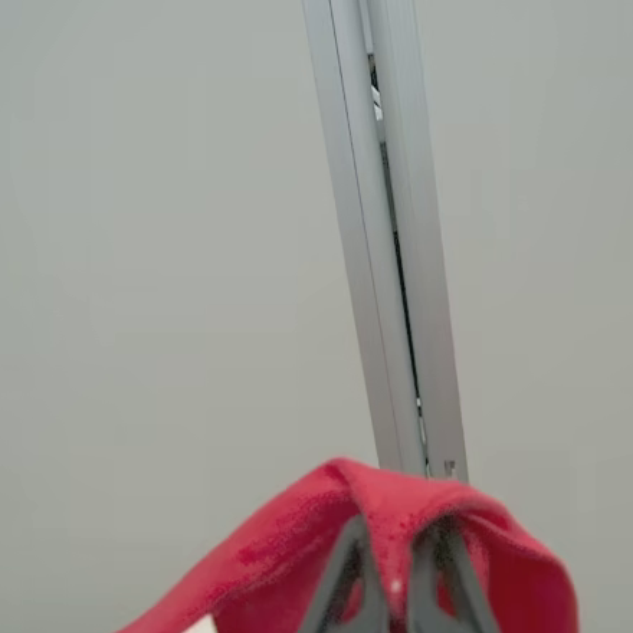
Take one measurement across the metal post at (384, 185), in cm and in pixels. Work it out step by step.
True size ≈ 7.4 cm
Edge pixels: (334, 192), (434, 180)
Apparent size = sqrt((434 - 334)^2 + (192 - 180)^2) = 101 px
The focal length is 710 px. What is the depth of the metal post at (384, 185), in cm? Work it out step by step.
Depth = focal length * true size / apparent size = 710 * 7.4 / 101 = 52.0 cm
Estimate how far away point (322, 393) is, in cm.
56.8
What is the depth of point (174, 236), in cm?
56.3
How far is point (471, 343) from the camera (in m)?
0.54
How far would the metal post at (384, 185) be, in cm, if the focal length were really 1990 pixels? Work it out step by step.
Depth = focal length * true size / apparent size = 1990 * 7.4 / 101 = 145.8 cm
